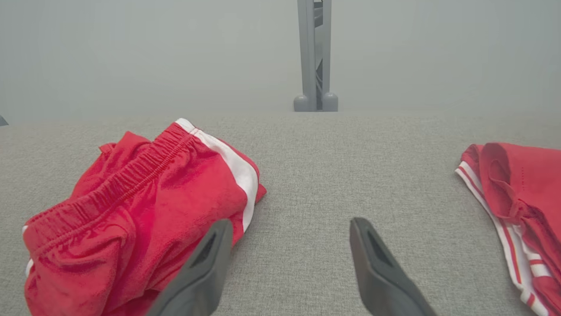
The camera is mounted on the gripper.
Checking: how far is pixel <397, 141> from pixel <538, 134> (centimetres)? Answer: approx. 18.6 centimeters
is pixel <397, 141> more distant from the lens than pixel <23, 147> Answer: no
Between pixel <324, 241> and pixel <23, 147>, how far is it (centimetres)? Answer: approx. 47.0 centimeters
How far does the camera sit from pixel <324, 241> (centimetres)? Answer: approx. 24.1 centimeters
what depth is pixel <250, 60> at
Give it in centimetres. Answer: approx. 74.5 centimeters
